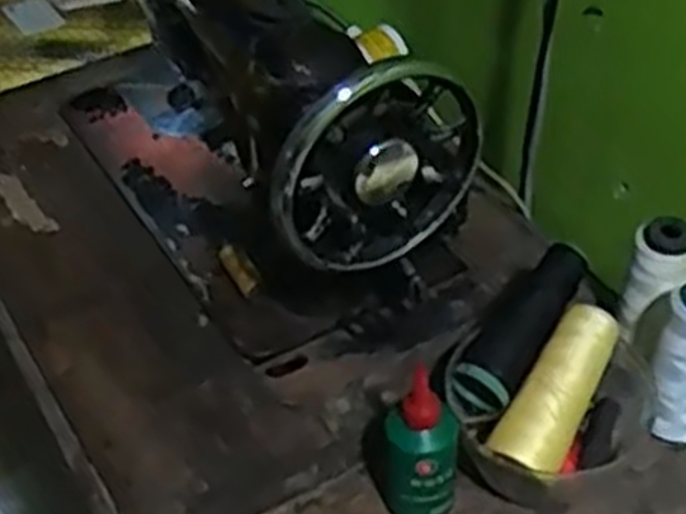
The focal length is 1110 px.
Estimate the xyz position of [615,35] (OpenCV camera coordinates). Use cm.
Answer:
(18.6, -15.1, 75.4)

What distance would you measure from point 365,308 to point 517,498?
0.554ft

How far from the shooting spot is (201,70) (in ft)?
2.986

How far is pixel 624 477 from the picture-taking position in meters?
0.682

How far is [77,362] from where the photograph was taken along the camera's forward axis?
73.5 centimetres

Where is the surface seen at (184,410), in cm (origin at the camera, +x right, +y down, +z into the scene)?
(-10.0, 9.7, 70.7)

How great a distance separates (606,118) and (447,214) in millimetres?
170

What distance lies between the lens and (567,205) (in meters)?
0.840

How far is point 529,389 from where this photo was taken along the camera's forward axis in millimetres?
655

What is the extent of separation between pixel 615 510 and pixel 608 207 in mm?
241

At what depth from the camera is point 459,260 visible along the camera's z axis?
78.7 centimetres

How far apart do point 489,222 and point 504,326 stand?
0.150 m

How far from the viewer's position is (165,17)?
835 mm

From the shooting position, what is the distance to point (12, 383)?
1.686 meters

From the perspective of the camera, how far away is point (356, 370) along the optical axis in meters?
0.729

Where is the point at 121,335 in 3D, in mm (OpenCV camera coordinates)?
(-150, 52, 751)
